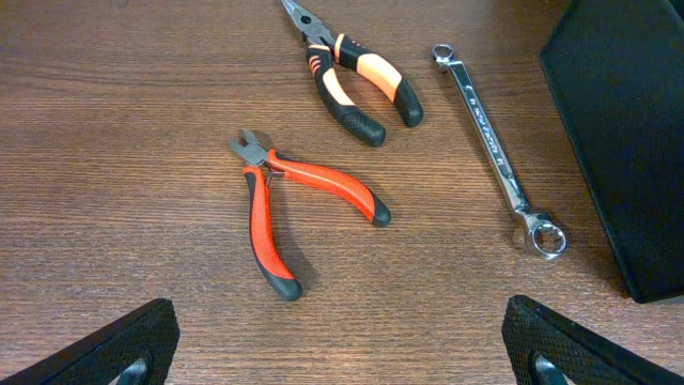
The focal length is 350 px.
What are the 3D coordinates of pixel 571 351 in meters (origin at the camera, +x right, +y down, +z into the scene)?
(0.045, 0.031, 0.068)

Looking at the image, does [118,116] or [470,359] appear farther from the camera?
[118,116]

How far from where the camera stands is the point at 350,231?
19.7 cm

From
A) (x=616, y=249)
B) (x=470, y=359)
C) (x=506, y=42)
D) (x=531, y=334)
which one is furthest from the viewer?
(x=506, y=42)

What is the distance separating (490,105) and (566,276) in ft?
0.393

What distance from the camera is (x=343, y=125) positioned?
221 mm

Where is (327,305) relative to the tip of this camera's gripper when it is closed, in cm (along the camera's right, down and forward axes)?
(-0.7, 2.4, 8.3)

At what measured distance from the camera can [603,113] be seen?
0.651 feet

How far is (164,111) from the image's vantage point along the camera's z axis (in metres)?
0.239

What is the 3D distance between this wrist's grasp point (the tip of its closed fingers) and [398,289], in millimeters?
93

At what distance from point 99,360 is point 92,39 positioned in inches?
11.87

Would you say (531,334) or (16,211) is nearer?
(531,334)

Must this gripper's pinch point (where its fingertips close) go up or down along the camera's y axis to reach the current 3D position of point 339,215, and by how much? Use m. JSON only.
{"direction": "up", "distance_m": 0.021}

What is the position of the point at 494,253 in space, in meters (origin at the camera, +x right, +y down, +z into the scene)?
(0.083, 0.033, 0.190)

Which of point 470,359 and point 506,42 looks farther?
point 506,42

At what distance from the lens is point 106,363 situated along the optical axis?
68mm

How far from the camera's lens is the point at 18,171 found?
0.218 metres

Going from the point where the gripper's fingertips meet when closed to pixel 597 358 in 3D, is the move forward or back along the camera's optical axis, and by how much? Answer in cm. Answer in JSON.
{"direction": "back", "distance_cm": 3.4}

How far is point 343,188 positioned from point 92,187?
0.511 feet

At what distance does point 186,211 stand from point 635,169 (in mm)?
242

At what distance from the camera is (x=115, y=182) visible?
0.701 feet

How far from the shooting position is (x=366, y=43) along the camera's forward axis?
0.269 meters

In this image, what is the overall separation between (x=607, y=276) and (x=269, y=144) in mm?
208

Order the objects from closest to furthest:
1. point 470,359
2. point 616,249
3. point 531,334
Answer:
point 531,334
point 470,359
point 616,249

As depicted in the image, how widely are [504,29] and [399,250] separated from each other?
20.7 centimetres

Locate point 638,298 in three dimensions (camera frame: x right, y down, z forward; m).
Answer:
(0.149, 0.053, 0.173)

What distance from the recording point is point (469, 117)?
22.6 centimetres
